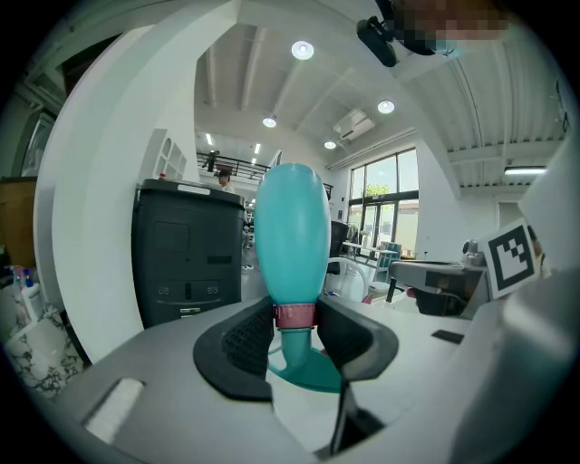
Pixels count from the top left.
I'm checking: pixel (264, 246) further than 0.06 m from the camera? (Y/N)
Y.
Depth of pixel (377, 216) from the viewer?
Close to 4.99 m.
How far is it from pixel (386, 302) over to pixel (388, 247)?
Roughly 3.30 m.
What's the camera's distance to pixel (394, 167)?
It's roughly 4.21 m from the lens.
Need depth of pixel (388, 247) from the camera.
The depth is 3.39 m.
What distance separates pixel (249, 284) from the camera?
Approximately 2.01 m.
